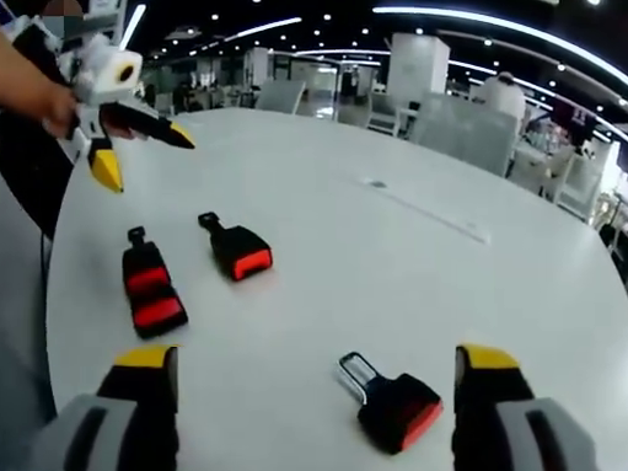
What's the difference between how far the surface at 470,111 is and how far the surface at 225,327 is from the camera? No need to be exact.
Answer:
63 cm.
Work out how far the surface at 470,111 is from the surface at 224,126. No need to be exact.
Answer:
106 cm.
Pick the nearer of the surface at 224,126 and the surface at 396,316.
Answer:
The surface at 396,316.
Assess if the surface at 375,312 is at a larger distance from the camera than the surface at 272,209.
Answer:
Nope.
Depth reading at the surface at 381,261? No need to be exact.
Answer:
32 cm.
